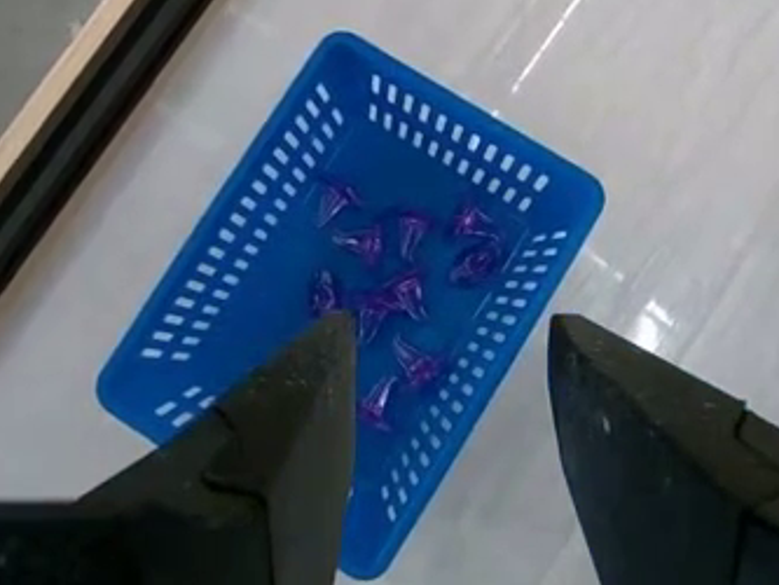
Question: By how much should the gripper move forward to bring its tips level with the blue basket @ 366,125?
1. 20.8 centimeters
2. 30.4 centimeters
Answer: 1. 20.8 centimeters

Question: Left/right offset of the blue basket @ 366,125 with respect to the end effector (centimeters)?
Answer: Left by 1.9 centimeters

